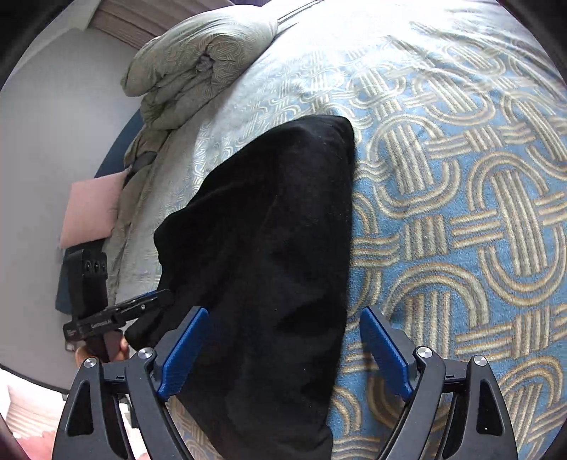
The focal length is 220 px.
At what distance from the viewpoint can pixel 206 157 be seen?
0.383 m

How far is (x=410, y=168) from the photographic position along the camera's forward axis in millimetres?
115

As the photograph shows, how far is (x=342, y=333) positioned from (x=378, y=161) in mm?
114

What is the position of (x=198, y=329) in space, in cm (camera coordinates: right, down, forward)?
(-4.5, 4.3, 10.2)

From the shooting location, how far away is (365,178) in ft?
0.446

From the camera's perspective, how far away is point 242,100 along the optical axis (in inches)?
15.29

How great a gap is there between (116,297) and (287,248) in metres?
0.790

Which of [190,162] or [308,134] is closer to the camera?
[308,134]

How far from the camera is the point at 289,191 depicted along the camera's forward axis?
0.124 m

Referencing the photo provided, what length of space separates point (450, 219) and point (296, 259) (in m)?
0.088

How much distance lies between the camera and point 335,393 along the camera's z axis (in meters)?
0.102

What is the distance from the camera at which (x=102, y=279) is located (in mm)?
236

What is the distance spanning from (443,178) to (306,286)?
10.3 centimetres

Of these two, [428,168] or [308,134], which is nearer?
[428,168]

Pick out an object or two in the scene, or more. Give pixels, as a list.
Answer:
- grey-green duvet (198, 67)
- pink cushion (90, 209)

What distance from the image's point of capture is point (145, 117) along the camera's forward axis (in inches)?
29.92

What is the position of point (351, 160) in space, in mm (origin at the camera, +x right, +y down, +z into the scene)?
(49, -64, 145)

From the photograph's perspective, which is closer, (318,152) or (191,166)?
(318,152)
